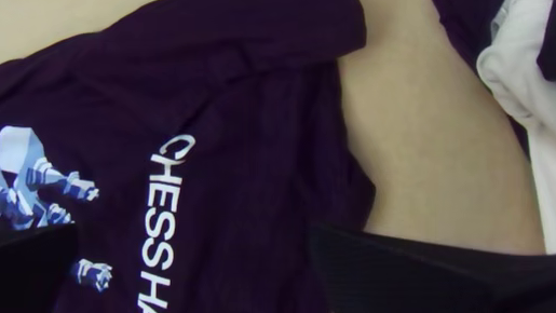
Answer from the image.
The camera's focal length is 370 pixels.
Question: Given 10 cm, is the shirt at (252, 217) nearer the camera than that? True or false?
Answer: false

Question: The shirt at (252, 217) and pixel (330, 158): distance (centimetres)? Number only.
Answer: 6.7

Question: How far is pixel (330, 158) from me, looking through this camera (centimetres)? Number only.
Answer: 24.9

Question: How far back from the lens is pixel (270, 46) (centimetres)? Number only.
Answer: 25.3

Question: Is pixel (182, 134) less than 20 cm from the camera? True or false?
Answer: false

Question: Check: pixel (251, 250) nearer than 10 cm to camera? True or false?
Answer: false

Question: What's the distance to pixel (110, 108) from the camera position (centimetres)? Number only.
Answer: 27.7

